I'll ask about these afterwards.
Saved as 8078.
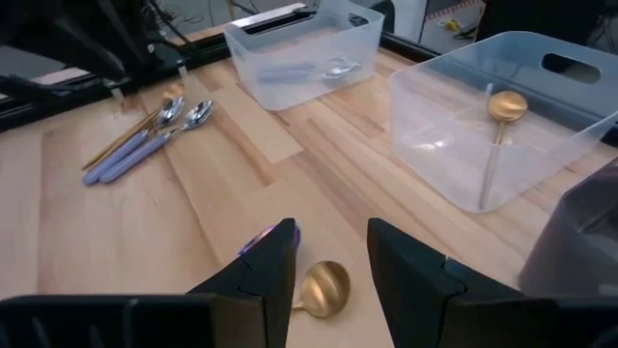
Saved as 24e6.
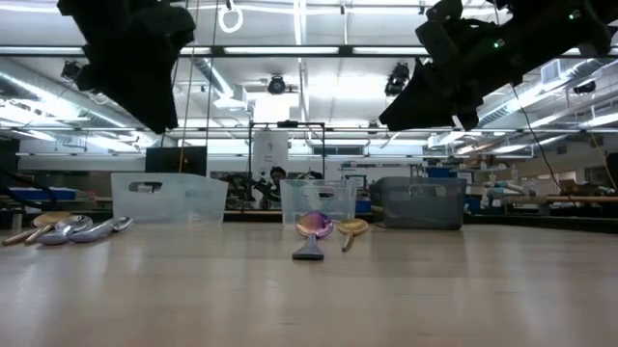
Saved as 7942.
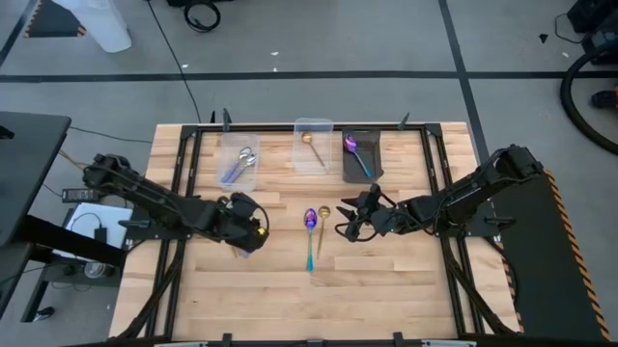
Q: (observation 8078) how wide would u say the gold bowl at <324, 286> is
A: 35 mm
